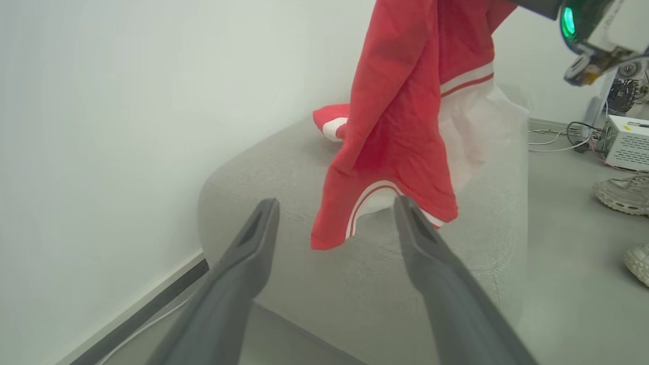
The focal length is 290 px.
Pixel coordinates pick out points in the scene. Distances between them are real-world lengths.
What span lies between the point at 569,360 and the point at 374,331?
454mm

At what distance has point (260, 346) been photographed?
1.963ft

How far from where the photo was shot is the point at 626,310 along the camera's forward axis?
573 mm

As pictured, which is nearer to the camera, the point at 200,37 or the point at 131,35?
the point at 131,35

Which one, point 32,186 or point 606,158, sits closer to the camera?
point 32,186

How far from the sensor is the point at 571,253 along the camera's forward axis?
2.401ft

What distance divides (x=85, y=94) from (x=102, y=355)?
20.48 inches

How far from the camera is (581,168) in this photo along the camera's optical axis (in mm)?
1108

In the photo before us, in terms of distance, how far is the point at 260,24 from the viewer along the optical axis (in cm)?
71.0

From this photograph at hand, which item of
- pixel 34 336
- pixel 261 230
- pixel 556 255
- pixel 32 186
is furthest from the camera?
pixel 556 255

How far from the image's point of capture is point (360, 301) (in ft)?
1.262

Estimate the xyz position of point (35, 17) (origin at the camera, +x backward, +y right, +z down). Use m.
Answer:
(-0.387, -0.396, -0.226)

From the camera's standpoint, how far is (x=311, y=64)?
3.052ft

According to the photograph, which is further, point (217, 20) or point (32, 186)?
point (217, 20)

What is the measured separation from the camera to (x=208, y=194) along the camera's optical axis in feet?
1.771

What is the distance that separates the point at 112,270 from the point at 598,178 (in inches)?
62.44

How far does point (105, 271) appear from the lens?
22.58 inches

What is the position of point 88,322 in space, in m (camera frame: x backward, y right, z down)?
(-0.567, -0.465, 0.276)

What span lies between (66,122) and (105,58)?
0.120 meters

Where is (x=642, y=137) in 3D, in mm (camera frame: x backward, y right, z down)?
(-972, 1230, -176)

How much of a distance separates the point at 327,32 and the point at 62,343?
102.9cm

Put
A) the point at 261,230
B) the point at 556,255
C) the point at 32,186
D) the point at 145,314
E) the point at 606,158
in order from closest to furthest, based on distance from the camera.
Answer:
the point at 261,230, the point at 32,186, the point at 145,314, the point at 556,255, the point at 606,158

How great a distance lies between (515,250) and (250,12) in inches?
28.31
